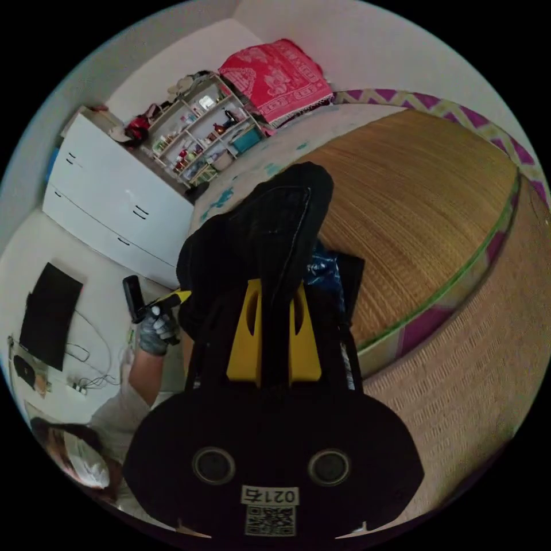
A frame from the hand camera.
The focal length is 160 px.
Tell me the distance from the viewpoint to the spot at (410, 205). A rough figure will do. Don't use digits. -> three hundred thirty-three millimetres
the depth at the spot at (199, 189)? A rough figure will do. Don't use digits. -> one thousand six hundred fifty-one millimetres
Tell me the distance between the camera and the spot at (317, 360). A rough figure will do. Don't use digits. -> sixty-four millimetres
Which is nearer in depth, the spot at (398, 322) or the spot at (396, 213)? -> the spot at (398, 322)
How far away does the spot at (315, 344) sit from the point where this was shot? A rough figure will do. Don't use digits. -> seventy-two millimetres
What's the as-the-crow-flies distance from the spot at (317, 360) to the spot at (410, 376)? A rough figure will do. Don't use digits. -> three hundred three millimetres
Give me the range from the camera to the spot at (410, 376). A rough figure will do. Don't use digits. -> two hundred six millimetres
